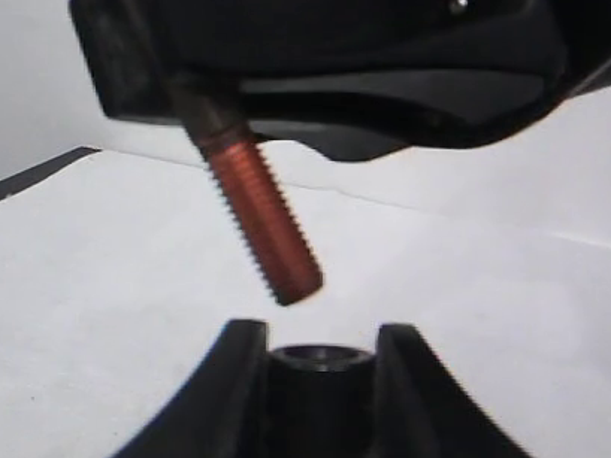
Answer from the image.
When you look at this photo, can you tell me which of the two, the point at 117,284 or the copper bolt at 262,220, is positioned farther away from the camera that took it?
point at 117,284

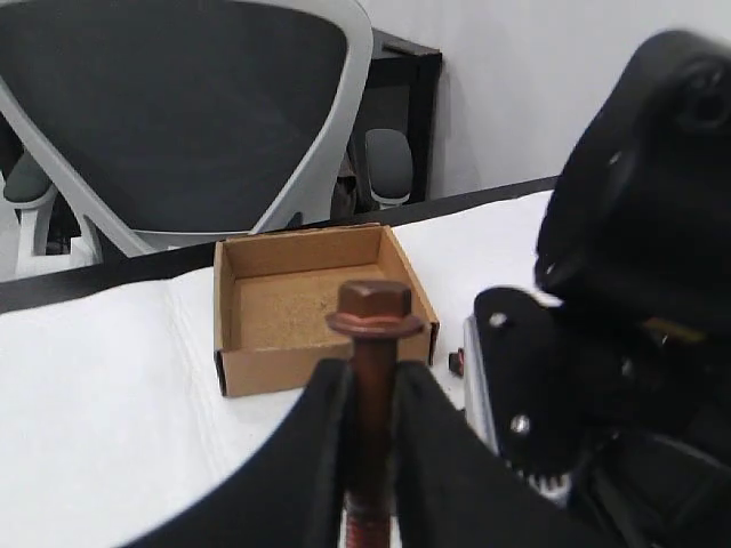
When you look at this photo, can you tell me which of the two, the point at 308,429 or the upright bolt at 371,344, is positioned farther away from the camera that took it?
upright bolt at 371,344

